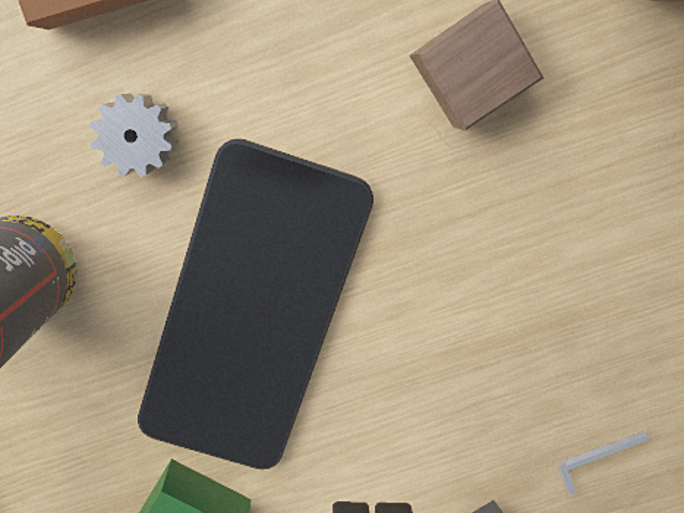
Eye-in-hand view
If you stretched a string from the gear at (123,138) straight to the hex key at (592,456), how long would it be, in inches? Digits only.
11.3
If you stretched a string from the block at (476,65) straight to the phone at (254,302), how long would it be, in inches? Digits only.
5.9
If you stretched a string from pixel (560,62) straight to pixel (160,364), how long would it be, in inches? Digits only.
9.4
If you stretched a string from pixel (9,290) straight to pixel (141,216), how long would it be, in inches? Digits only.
3.4
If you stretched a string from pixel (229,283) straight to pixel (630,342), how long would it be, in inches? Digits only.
8.1
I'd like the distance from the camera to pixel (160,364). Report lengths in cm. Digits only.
34.6
